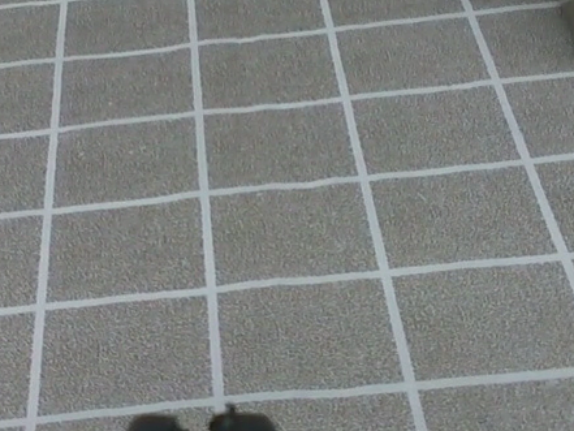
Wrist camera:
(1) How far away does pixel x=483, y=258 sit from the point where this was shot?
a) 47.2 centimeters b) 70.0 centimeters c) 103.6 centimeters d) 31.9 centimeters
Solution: d
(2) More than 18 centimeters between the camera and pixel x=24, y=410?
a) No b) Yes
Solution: b
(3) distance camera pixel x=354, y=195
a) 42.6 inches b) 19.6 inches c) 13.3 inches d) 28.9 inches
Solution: c
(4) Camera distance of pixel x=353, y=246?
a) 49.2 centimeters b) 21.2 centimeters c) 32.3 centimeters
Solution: c
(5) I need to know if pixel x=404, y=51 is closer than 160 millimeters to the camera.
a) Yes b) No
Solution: b
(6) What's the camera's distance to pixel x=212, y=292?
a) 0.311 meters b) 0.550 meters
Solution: a
